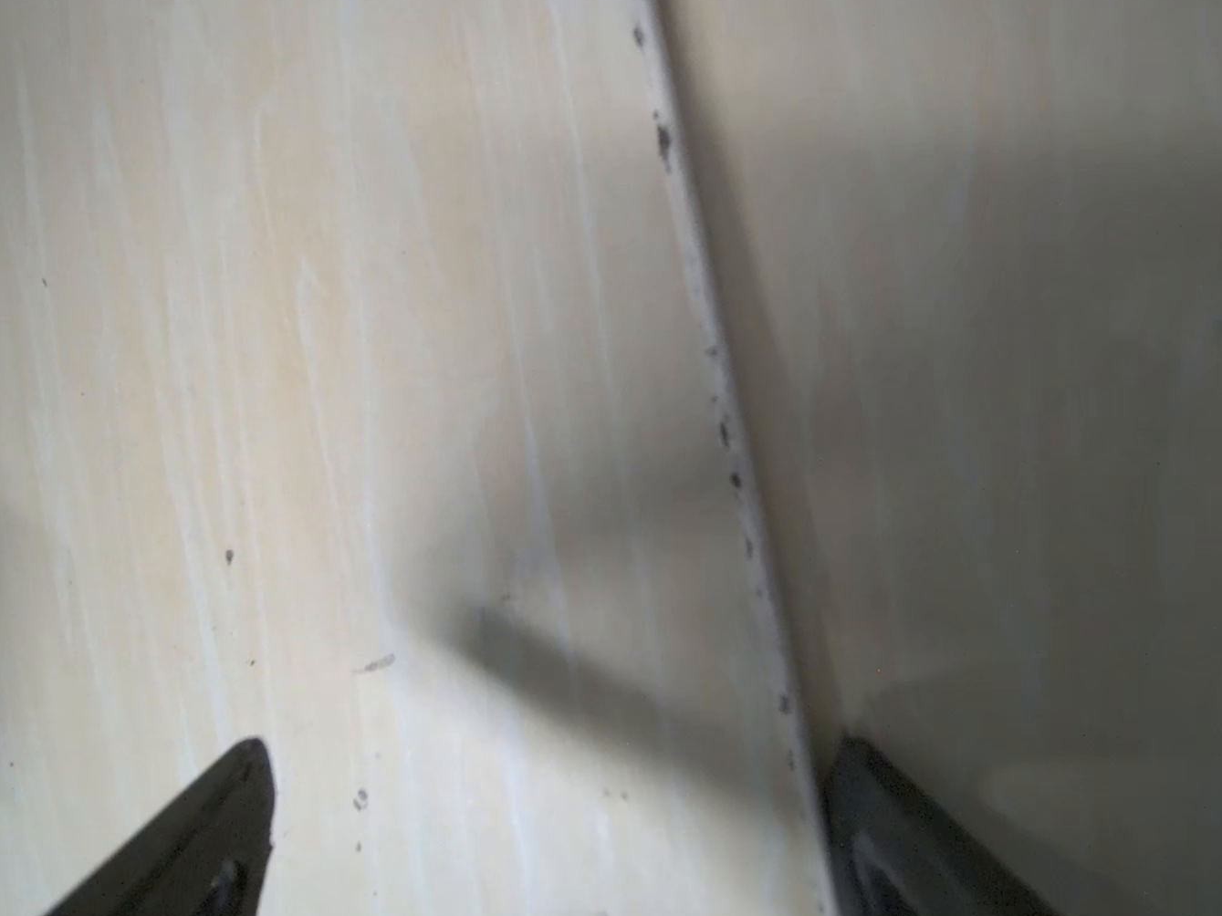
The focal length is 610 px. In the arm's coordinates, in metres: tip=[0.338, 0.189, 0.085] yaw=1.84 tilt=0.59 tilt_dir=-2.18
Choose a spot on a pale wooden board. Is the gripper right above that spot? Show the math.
Pale wooden board: pixel (269, 341)
Going straight down, the gripper lands at: (592, 734)
Gap right in the image ≈ -0.073 m
Gap up in the image ≈ 0.067 m
Image right, in the arm's axes = (cos(yaw), sin(yaw)) = (cos(1.84), sin(1.84)) = (-0.266, 0.964)
Image up, in the arm's axes = (-sin(yaw), cos(yaw)) = (-0.964, -0.266)
Move = gap right · image right + gap up · image up = -0.073 · (-0.266, 0.964) + 0.067 · (-0.964, -0.266) = (-0.045, -0.088) m
New position = tip + move = (0.338, 0.189) + (-0.045, -0.088) = (0.293, 0.101) m
Length of the move = √((-0.045)² + (-0.088)²) = 0.099 m
Lined up (within 0.02 m)? 0.099 ≥ 0.02, so no
